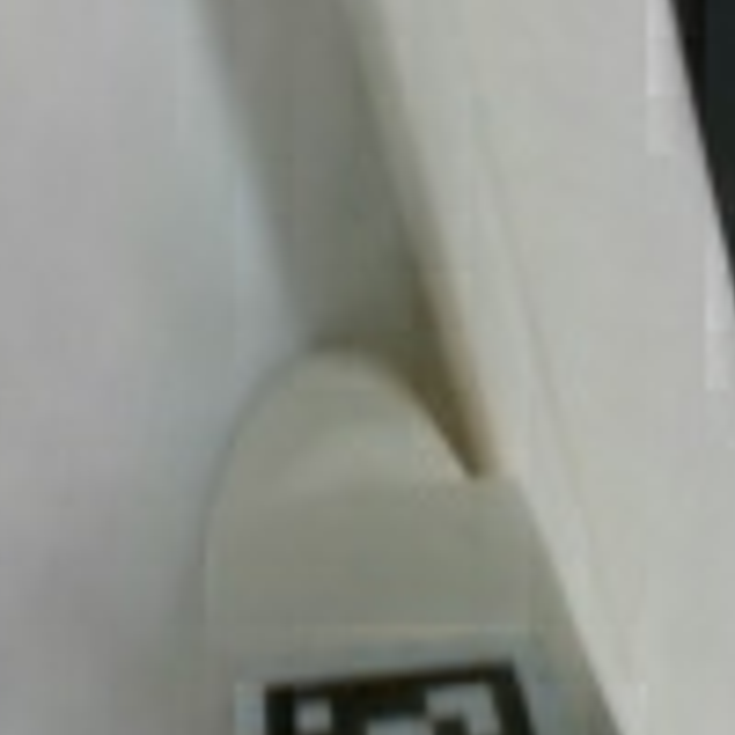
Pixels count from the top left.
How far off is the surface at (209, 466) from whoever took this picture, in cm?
The surface at (209, 466) lies at roughly 14.2 centimeters from the camera.

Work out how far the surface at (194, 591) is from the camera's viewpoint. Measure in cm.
Relative to the camera, the surface at (194, 591) sits at a depth of 14.3 centimeters.

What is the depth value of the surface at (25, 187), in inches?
Along the camera's viewing axis, the surface at (25, 187) is 5.3 inches out.

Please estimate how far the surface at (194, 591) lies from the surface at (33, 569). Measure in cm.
Taking depth into account, the surface at (194, 591) and the surface at (33, 569) are 1.9 centimeters apart.

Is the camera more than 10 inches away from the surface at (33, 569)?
No.

